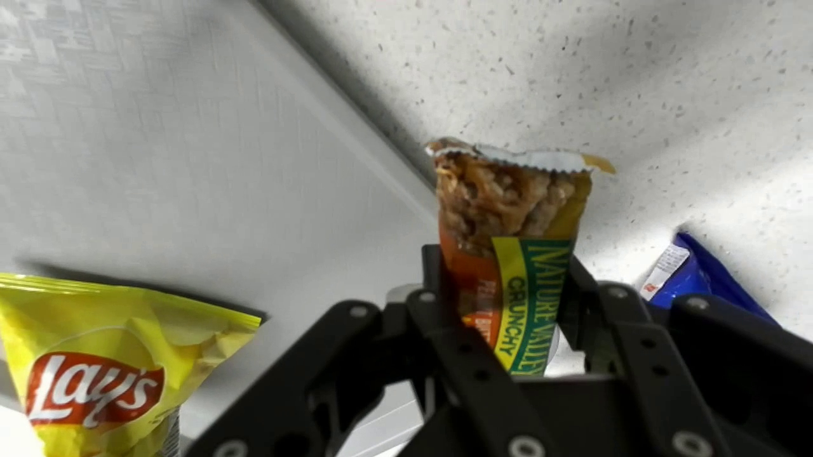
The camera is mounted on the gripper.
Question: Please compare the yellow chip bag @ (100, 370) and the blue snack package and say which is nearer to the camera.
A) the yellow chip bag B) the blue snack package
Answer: A)

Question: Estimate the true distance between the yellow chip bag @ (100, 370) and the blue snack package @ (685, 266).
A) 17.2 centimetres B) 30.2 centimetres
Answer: B)

